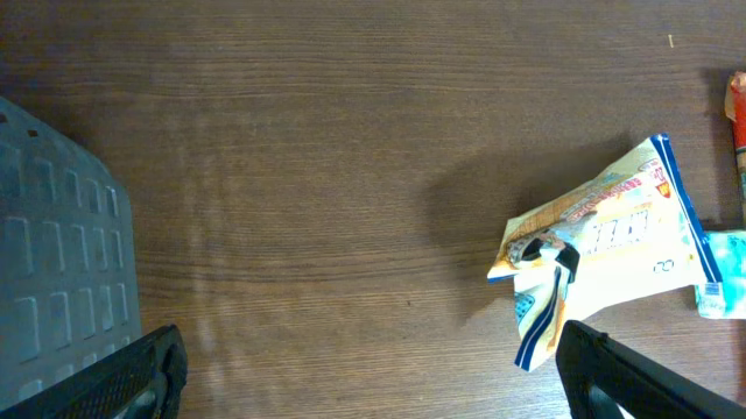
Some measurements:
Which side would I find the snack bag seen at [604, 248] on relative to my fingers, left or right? Right.
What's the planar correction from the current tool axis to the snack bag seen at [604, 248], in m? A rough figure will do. 0.18 m to the right / 0.09 m down.
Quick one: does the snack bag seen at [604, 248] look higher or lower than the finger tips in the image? Higher.
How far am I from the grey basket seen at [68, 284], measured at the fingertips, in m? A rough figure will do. 0.21 m.
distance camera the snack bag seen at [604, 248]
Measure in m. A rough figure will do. 0.30 m.
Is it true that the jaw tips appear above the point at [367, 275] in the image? No.
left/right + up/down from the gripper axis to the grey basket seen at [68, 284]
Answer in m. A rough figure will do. 0.17 m to the left / 0.06 m down.
